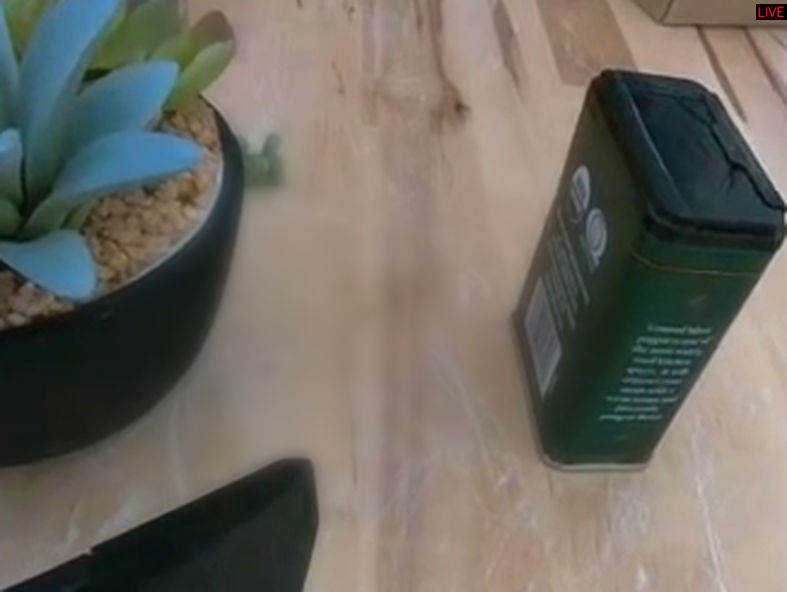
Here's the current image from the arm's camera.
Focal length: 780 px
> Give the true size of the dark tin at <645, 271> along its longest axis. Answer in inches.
Roughly 4 inches.
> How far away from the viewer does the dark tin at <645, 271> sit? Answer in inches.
Roughly 6 inches.
